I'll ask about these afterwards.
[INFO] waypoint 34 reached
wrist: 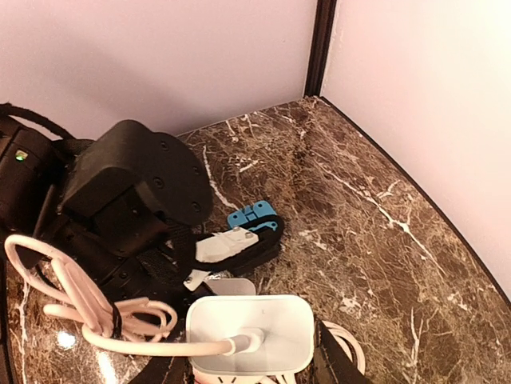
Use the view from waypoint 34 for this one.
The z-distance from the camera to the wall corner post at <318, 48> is 21.3 inches.
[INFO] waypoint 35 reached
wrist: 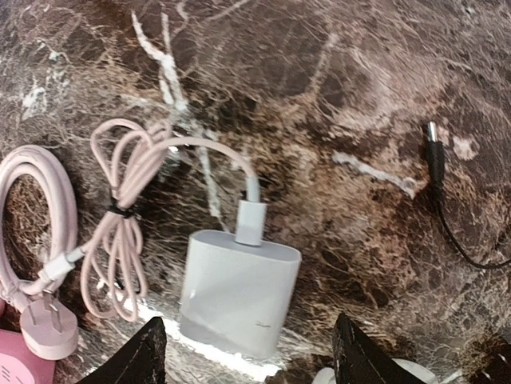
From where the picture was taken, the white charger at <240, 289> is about 3.6 inches away.
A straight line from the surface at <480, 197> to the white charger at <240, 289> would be 4.8 inches long.
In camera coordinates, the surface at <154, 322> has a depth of 3.4 inches.
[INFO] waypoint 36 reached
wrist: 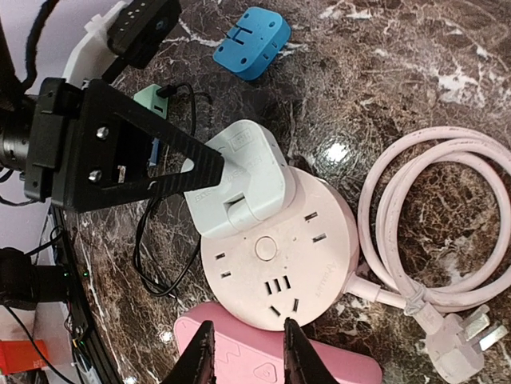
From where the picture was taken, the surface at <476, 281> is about 4.1 inches away.
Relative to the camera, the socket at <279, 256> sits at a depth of 6.0 inches.
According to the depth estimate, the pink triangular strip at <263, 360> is 5.3 inches from the camera.
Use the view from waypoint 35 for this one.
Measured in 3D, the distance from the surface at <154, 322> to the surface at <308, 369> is 3.2 inches.
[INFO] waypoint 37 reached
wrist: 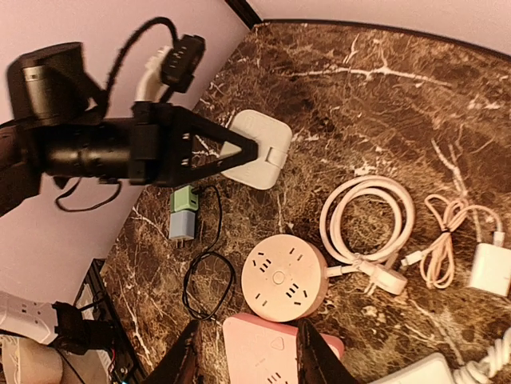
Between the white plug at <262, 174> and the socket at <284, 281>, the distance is 4.9 inches.
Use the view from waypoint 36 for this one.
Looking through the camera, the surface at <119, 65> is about 6.1 inches away.
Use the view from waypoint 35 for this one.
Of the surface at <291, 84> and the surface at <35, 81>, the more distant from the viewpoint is the surface at <35, 81>.
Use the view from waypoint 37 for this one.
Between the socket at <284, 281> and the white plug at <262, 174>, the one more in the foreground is the white plug.
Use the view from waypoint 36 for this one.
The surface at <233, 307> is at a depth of 6.5 inches.
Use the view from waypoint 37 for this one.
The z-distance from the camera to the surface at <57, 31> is 13.9 inches.
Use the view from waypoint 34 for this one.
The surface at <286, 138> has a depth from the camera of 19.7 inches.
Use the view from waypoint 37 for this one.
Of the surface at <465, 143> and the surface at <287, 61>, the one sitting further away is the surface at <287, 61>.
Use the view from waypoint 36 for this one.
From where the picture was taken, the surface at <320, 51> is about 7.3 inches away.
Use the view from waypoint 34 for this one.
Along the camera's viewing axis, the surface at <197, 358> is 3.0 inches out.
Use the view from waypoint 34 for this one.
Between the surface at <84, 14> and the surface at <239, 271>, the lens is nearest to the surface at <239, 271>.
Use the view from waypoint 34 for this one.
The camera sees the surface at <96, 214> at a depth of 5.2 inches.
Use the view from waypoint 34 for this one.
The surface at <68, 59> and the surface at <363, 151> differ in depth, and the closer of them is the surface at <68, 59>.
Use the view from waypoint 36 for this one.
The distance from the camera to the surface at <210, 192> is 6.3 inches.
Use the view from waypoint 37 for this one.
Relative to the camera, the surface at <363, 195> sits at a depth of 11.8 inches.
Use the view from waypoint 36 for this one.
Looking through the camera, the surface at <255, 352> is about 5.4 inches away.
